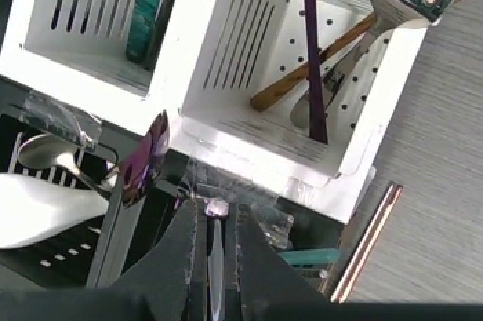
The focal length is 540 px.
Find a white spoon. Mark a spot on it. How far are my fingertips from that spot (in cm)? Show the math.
Where the fingertips would meet: pixel (219, 213), depth: about 14.9 cm
White spoon: pixel (2, 211), depth: about 28.3 cm
Forward = object depth - fingertip depth = 28.3 - 14.9 = 13.4 cm
Right of the fingertips: about -11.7 cm
Down from the fingertips: about 1.5 cm
Distance = sqrt(forward^2 + right^2 + down^2) = sqrt(13.4^2 + (-11.7)^2 + 1.5^2) = 17.9 cm
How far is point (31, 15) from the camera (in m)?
0.258
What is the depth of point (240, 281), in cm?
8.9
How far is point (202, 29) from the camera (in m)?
0.234
